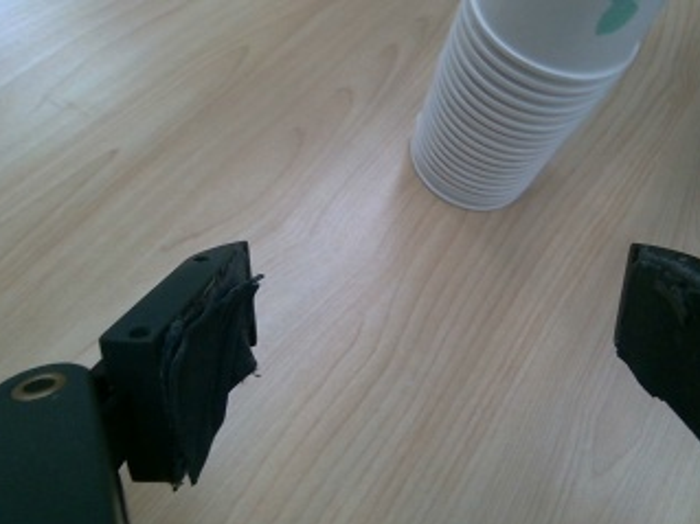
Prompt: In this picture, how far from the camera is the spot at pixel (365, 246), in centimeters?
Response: 24.4 centimeters.

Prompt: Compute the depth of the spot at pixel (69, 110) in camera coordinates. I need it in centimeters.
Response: 25.8 centimeters.

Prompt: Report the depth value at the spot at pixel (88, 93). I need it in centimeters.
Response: 26.3 centimeters.

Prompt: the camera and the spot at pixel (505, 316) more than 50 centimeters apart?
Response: No.

